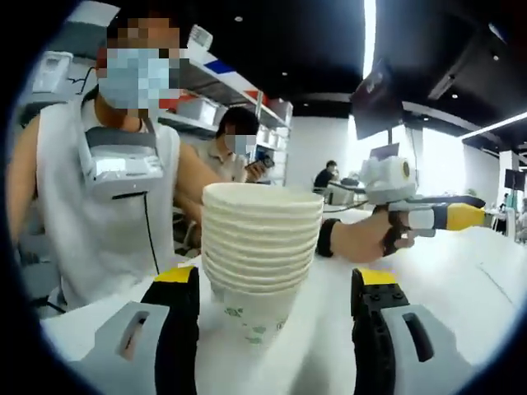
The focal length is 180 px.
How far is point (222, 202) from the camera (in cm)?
7.8
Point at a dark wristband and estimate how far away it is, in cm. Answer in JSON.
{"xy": [324, 234], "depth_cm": 29.1}
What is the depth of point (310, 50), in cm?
209.0
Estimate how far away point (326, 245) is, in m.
0.29
